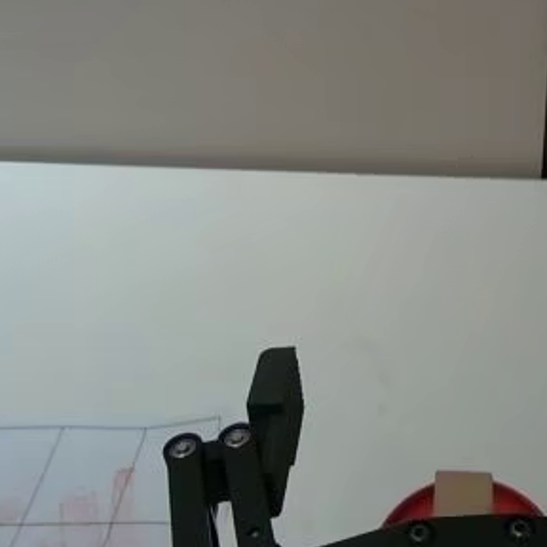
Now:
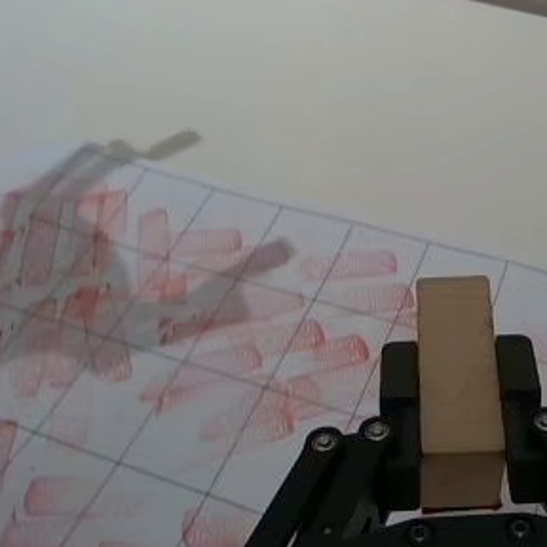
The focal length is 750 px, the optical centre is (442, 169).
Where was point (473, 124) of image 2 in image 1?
[45, 296]
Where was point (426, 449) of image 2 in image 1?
out of view
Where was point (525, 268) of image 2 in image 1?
[80, 430]
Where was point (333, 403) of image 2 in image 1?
out of view
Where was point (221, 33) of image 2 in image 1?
out of view
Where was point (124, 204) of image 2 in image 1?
out of view
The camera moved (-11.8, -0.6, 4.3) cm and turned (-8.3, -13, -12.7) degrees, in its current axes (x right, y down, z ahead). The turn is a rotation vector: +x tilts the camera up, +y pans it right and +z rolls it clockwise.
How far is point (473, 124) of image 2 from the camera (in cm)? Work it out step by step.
Match in image 1: (45, 296)
Lens distortion: small
Without the rotation = (45, 296) rotated by (8.3, 13, 12.7) degrees = (239, 116)
Shift in x = 239 - 473 = -234 px
Pixels from centre = 239 - 442 = -203 px
Depth = (focal length · move right - pixels from centre · move ahead) / shift = (750 · (-11.8) - (-203) · 4.3) / (-234) = (-8850 - (-872.9)) / (-234) = -7977.1 / (-234) = 34.1 cm
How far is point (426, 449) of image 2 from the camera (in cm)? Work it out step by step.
Match in image 1: out of view, so can't triangulate
Estimated depth ≈ 14.8 cm
